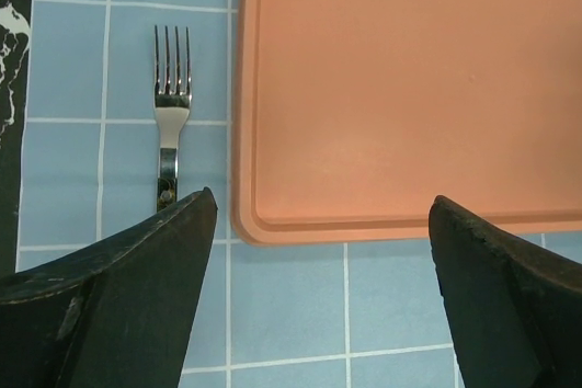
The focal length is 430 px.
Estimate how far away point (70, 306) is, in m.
0.07
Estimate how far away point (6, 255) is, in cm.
26.2
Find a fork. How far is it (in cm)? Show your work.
Location: (172, 95)
Opposite edges: (156, 117), (187, 117)
Size in pixels = 187 - 156 = 31 px
Physical size: about 2.1 cm
Depth = focal length * physical size / size in pixels = 430 * 2.1 / 31 = 29.1 cm
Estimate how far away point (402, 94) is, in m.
0.31
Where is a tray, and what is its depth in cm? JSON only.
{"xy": [479, 65], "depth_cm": 32.8}
